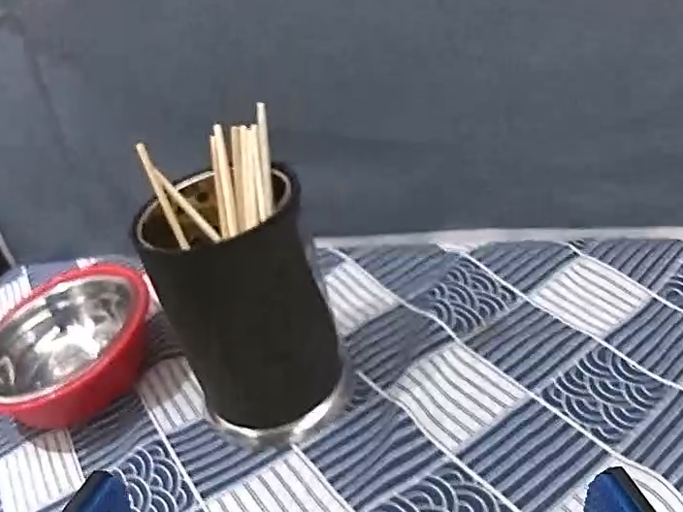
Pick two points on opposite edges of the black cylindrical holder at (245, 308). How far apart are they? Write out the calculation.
True span ≈ 9.6 cm
Edges: (173, 331), (320, 290)
Span in the image = √((320 − 173)² + (331 − 290)²) = 153 px
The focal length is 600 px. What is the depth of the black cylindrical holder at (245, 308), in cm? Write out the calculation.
Depth = focal length × true span / span in the image = 600 × 9.6 / 153 = 37.6 cm
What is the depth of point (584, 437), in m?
0.36
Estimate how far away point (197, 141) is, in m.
0.54
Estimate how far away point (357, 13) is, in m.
0.43
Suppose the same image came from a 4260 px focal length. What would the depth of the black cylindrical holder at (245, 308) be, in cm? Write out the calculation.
Depth = focal length × true span / span in the image = 4260 × 9.6 / 153 = 267.3 cm
